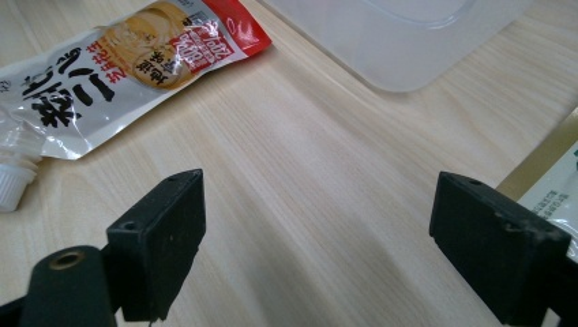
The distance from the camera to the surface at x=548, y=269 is 6.1 cm.
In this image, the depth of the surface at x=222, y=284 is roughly 12.0 cm.
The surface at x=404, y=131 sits 15.5 cm from the camera.
